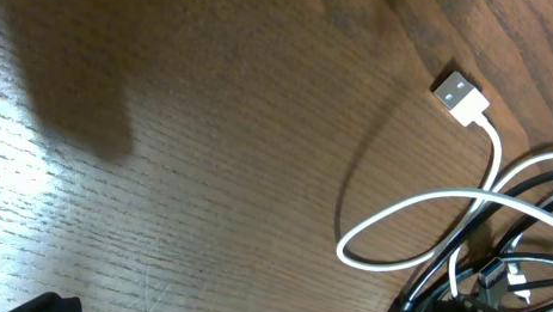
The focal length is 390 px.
In the comparison between the spot at pixel 486,306 and the spot at pixel 88,42, the closer to the camera is the spot at pixel 486,306.
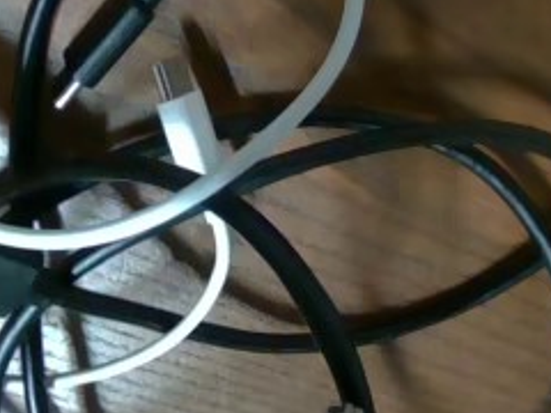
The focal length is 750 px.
In the comparison between the spot at pixel 214,152 and the spot at pixel 391,331, the closer to the camera is the spot at pixel 214,152.
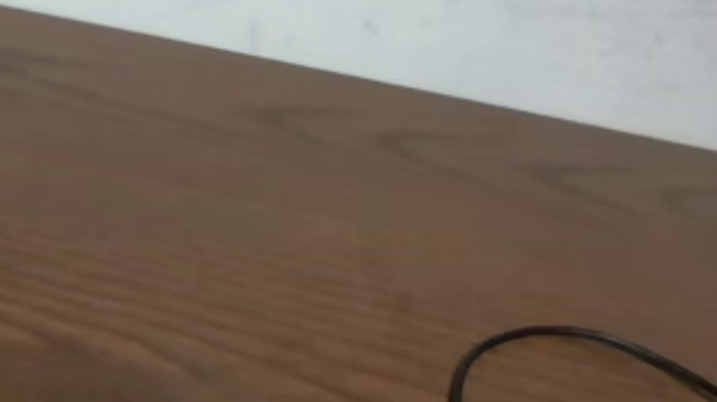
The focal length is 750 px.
In the comparison between the spot at pixel 664,289 and the spot at pixel 225,248, the closer to the camera is the spot at pixel 225,248.
